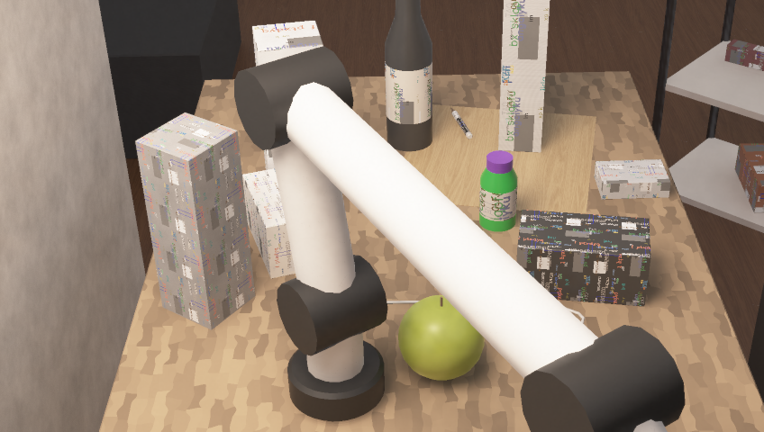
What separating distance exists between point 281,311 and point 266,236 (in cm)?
19.3

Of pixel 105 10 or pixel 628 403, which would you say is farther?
pixel 105 10

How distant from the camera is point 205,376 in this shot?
3.658 feet

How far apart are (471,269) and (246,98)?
0.280m

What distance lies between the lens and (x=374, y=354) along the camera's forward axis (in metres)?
1.083

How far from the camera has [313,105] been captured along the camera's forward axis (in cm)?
91.0

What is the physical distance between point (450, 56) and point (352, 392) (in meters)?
2.408

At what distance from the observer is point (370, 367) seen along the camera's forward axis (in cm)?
106.7

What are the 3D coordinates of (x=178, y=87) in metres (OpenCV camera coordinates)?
(-0.496, -0.314, 2.777)

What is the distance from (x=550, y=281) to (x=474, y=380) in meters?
0.155

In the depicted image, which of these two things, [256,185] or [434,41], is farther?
[434,41]

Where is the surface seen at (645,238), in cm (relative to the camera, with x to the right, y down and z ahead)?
(27.4, 2.4, 118.2)

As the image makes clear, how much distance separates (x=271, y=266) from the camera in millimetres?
1239

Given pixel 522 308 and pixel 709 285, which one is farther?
pixel 709 285

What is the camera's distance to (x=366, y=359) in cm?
107.7

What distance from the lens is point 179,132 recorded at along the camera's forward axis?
3.636ft

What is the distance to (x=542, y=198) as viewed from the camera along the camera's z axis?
137.1 centimetres

